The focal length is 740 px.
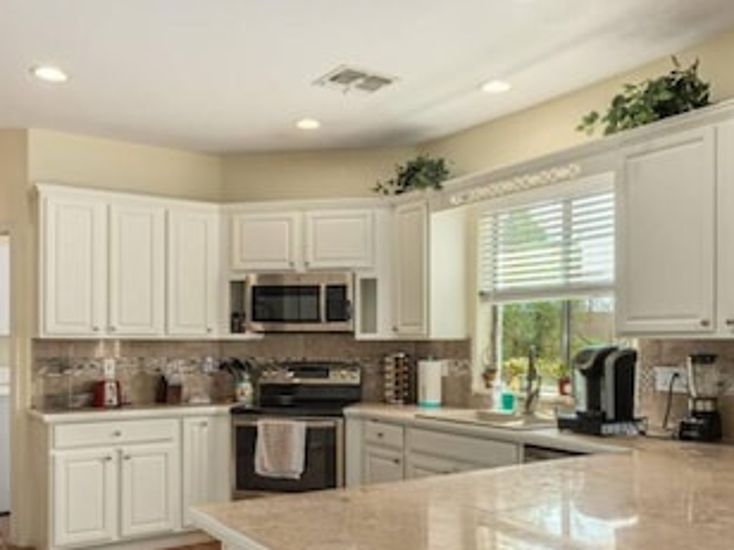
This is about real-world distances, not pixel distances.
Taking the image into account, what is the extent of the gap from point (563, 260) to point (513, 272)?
0.40 meters

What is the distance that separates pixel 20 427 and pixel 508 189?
3395 mm

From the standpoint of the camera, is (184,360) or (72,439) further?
(184,360)

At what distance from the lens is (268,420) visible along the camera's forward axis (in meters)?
4.63

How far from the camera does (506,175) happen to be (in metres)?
4.04

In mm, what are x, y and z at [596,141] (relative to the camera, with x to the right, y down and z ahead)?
(1074, -614, 3522)

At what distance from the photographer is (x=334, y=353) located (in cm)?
522

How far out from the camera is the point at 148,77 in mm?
3916

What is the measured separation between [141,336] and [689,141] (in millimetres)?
3492

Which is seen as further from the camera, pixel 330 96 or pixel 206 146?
pixel 206 146

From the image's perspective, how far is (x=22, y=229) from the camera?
4.74m

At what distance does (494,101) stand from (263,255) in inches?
72.7

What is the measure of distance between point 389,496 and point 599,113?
8.57 feet

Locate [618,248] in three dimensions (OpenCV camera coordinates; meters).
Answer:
(1.15, -0.11, 3.42)

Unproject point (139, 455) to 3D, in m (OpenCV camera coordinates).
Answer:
(-1.41, 1.13, 4.50)

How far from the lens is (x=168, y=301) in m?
4.96

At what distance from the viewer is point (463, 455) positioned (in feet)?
12.1

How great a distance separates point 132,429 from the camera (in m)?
4.50

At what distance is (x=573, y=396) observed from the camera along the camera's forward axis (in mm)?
3896

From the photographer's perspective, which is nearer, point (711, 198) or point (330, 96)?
point (711, 198)

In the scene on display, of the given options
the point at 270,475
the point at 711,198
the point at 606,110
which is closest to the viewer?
the point at 711,198

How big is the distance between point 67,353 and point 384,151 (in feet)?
8.42

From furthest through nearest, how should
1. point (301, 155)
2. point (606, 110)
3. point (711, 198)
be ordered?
point (301, 155), point (606, 110), point (711, 198)
